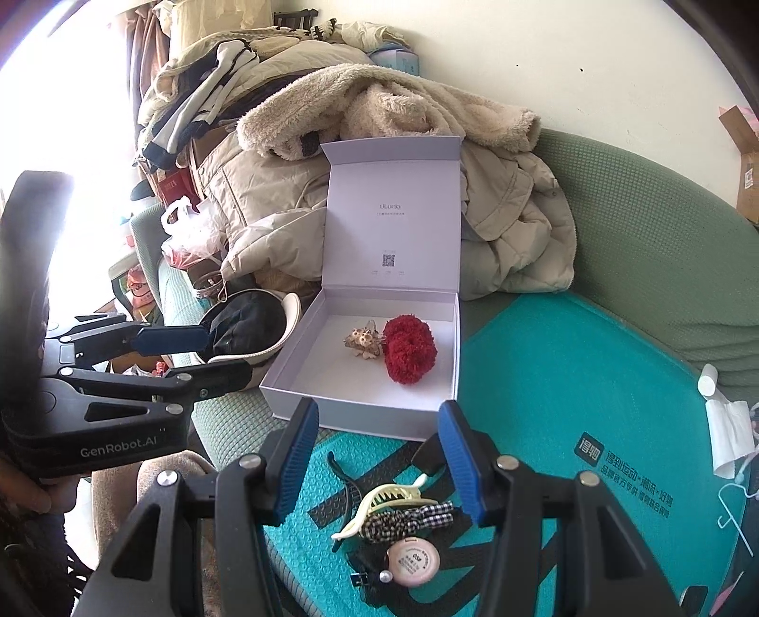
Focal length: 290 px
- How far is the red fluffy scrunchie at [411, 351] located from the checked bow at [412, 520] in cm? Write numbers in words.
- nineteen centimetres
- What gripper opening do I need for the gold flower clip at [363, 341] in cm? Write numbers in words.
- five centimetres
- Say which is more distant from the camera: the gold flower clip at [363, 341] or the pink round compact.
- the gold flower clip
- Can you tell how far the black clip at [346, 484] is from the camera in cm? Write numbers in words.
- twenty-seven centimetres
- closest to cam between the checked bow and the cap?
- the checked bow
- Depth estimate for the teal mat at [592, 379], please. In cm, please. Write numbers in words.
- thirty-four centimetres
